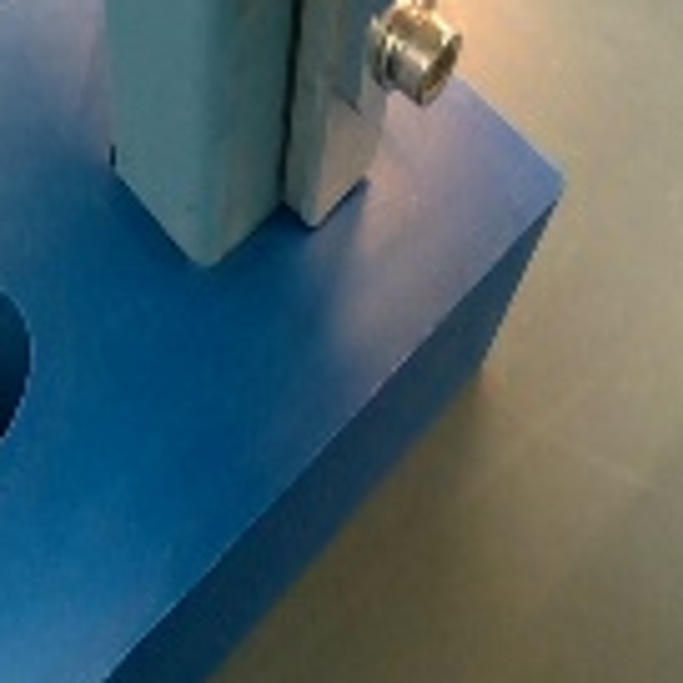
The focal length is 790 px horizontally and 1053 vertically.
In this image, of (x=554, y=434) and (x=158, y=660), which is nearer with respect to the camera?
(x=158, y=660)

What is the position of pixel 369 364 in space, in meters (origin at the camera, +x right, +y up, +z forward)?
(0.004, -0.003, 0.139)

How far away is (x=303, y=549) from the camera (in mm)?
158

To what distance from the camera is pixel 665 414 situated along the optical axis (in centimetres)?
20.7

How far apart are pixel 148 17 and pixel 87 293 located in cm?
3.8

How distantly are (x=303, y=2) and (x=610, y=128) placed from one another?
0.524 feet

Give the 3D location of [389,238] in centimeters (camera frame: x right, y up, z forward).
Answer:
(0.9, 1.5, 15.2)

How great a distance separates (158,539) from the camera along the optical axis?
0.385 feet

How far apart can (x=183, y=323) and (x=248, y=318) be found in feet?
0.038

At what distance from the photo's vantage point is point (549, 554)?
183mm

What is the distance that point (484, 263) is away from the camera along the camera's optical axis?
15.5 centimetres

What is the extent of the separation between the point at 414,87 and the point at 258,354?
0.042 meters

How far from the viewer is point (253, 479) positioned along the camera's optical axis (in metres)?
0.125

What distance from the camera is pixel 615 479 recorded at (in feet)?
0.642

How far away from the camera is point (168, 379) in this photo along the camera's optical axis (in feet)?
0.422

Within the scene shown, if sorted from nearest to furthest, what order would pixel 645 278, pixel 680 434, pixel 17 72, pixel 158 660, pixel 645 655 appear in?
pixel 158 660
pixel 17 72
pixel 645 655
pixel 680 434
pixel 645 278

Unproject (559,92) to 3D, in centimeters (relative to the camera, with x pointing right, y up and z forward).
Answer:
(6.7, 5.9, 25.5)

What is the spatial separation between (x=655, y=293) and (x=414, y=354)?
10.8cm

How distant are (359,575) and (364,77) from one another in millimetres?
83

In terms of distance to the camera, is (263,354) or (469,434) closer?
(263,354)

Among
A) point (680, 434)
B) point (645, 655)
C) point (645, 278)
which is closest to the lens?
point (645, 655)

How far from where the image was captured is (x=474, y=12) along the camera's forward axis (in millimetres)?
265

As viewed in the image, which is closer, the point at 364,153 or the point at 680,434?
the point at 364,153
